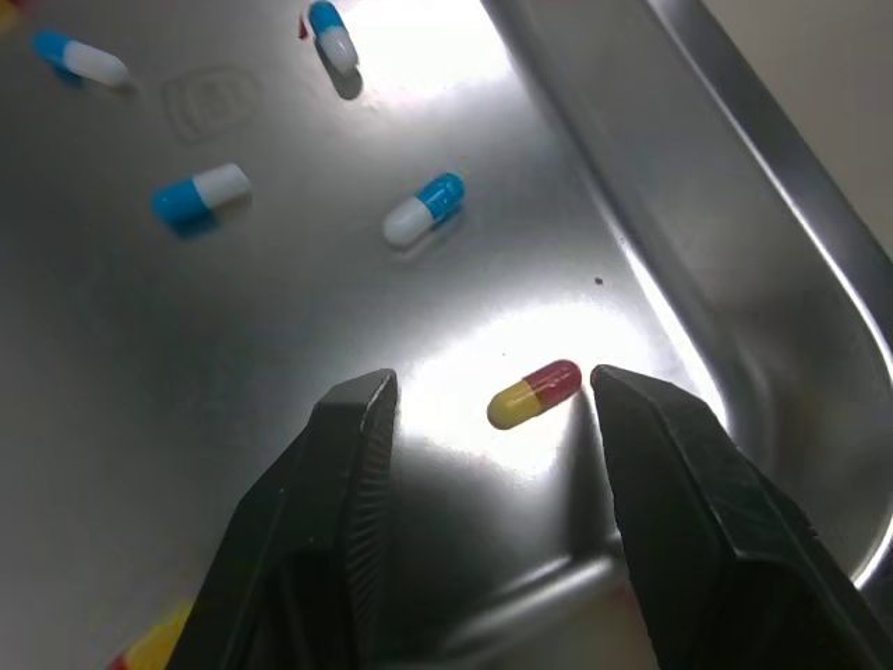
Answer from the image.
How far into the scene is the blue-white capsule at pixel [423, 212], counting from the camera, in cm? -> 11.3
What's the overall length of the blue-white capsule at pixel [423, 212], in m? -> 0.020
